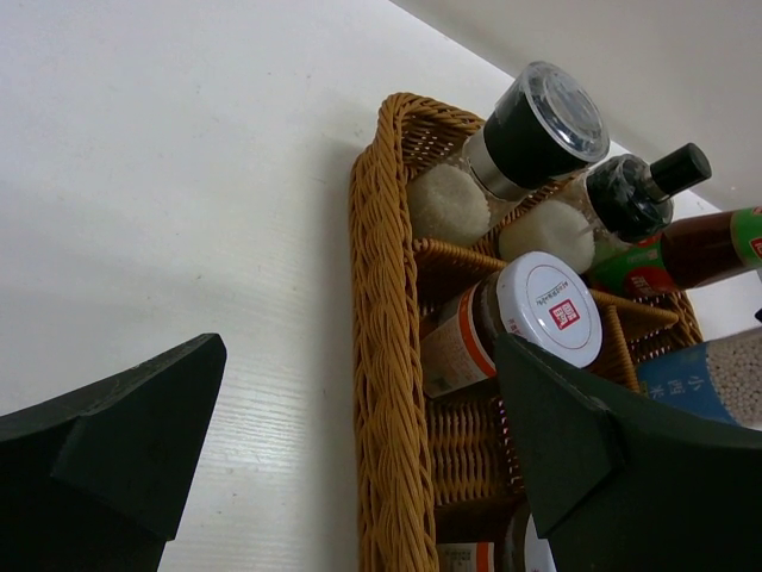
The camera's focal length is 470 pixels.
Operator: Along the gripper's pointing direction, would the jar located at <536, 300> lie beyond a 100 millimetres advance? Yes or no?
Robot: No
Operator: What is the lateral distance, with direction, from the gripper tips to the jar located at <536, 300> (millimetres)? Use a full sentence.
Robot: Relative to the jaws, the side-to-side position of the jar located at <536, 300> is 82 millimetres right.
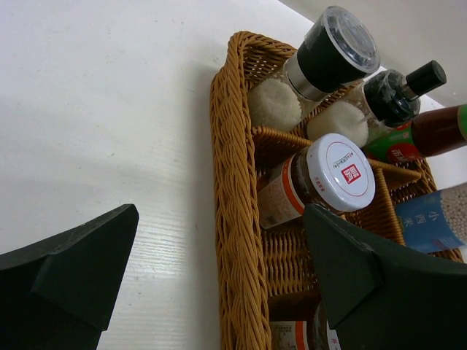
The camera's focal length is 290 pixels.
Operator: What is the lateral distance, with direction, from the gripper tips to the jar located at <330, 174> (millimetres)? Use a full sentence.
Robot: Relative to the jaws, the side-to-side position of the jar located at <330, 174> is 77 millimetres right.
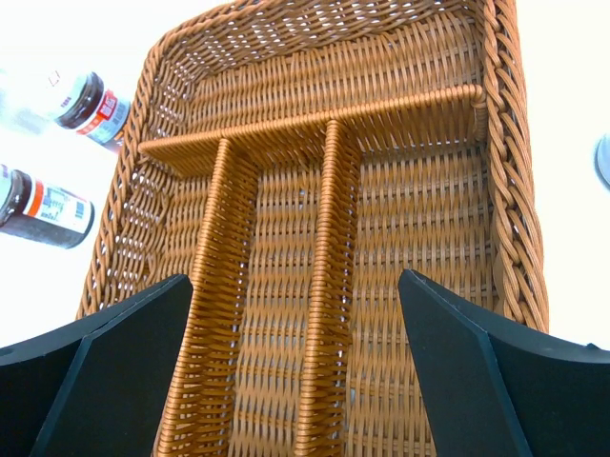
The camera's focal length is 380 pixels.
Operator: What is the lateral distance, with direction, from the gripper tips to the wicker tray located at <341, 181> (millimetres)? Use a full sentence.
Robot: Relative to the jaws, the side-to-side position of the wicker tray is 27 millimetres right.
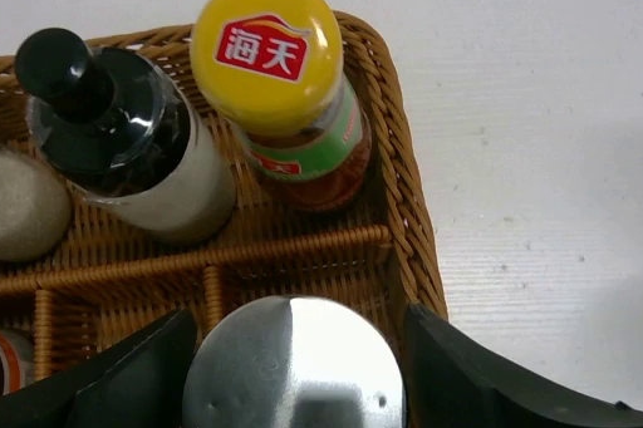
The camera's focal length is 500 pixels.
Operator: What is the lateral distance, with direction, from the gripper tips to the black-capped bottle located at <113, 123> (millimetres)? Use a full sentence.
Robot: Relative to the jaws, the side-to-side position of the black-capped bottle located at <113, 123> is 70 millimetres left.
